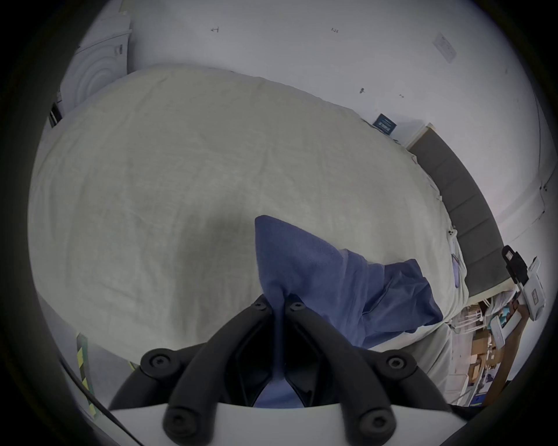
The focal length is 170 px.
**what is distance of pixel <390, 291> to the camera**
It's about 0.224 metres away.

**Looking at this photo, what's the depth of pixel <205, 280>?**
Looks like 0.183 metres.

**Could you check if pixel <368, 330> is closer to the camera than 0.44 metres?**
Yes

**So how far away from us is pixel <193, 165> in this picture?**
Approximately 0.250 metres.

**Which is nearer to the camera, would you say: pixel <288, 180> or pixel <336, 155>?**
Pixel <288, 180> is the nearer one.

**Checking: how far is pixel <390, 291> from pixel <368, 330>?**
0.076 metres

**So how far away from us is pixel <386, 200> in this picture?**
Depth: 0.415 metres.

